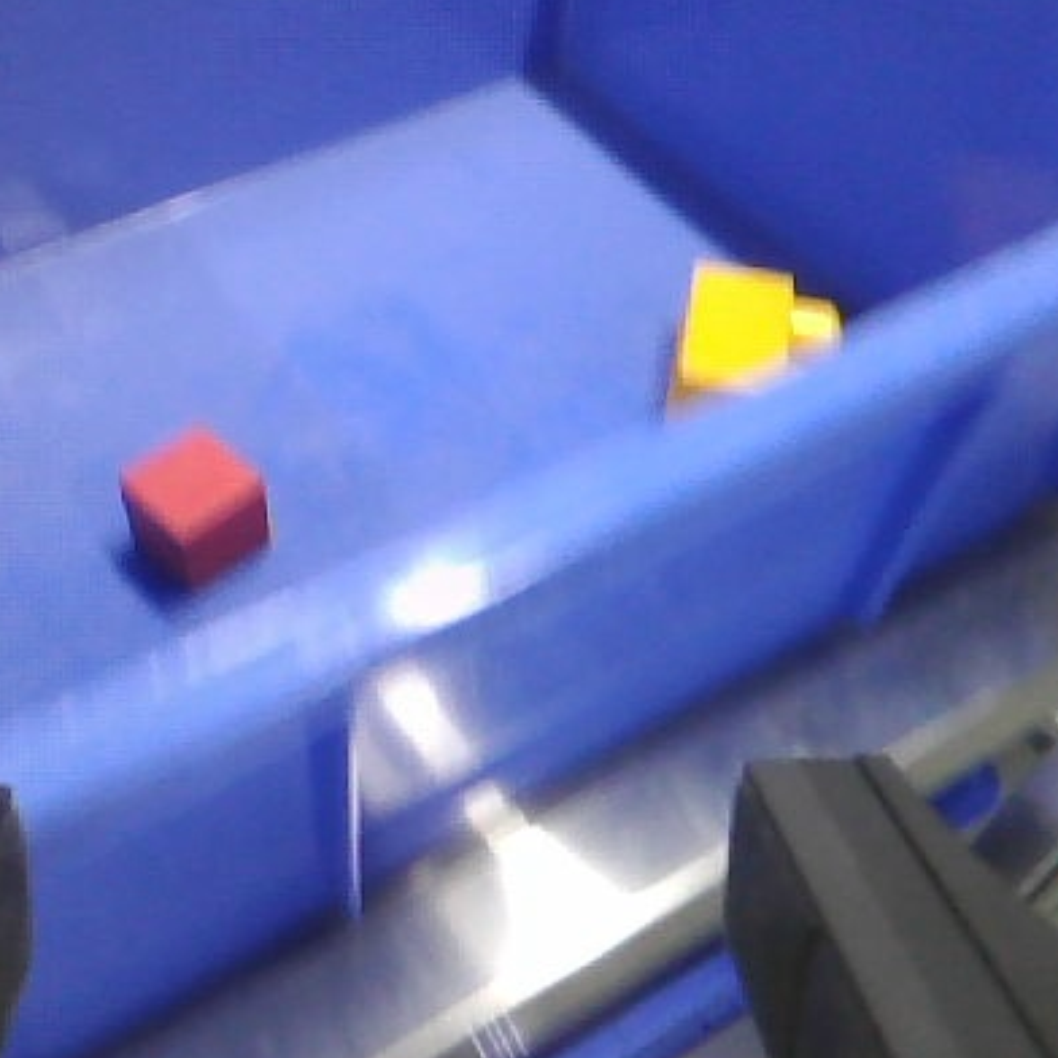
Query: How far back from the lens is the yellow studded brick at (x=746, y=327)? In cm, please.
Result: 47.3 cm.
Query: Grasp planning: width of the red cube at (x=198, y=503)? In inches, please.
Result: 1.8 in.
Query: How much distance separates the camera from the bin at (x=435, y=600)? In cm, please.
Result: 25.4 cm.
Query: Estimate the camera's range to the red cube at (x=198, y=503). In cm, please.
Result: 42.5 cm.
